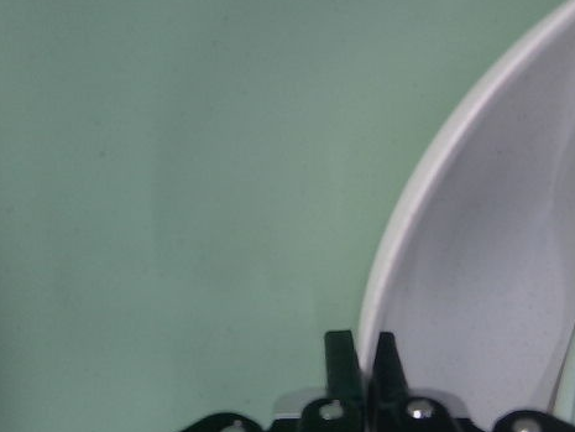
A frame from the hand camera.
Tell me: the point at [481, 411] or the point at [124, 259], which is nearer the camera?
The point at [124, 259]

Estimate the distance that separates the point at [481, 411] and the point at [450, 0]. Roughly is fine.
About 126 millimeters

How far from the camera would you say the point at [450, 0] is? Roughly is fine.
About 154 millimeters

